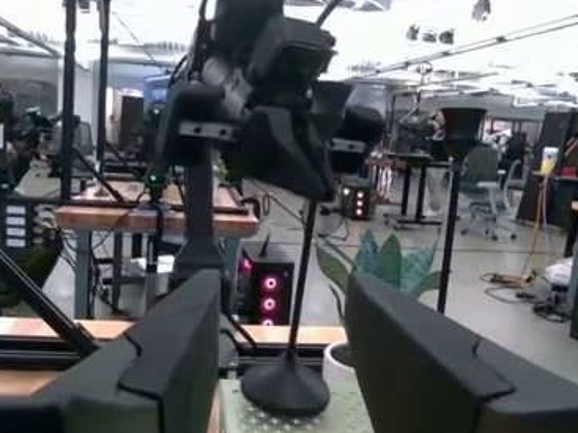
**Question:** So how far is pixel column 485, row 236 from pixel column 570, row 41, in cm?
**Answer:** approx 209.5 cm

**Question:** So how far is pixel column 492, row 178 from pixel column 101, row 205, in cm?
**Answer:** approx 487.3 cm

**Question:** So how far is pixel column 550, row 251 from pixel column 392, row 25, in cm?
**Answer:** approx 267.9 cm

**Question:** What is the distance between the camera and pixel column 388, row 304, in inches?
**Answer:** The camera is 3.5 in from pixel column 388, row 304.

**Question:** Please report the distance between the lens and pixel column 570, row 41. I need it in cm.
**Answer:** About 503.7 cm from the camera.

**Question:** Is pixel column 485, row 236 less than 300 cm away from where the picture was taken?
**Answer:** No.

